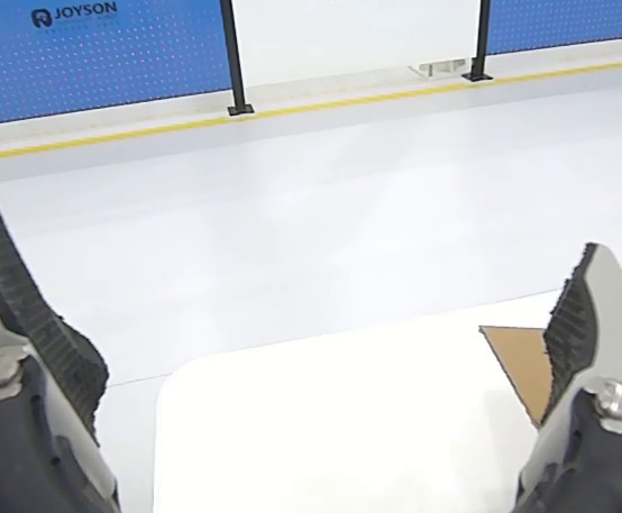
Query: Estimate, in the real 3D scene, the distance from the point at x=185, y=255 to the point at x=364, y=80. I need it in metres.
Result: 1.7 m
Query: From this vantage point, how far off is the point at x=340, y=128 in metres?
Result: 2.5 m
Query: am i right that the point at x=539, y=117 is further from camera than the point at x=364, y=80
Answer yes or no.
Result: no
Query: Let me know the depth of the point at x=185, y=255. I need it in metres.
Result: 1.8 m
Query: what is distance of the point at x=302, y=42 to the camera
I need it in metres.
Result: 2.7 m
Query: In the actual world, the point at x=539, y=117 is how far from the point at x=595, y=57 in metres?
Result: 1.1 m
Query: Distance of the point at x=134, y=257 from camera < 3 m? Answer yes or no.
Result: yes
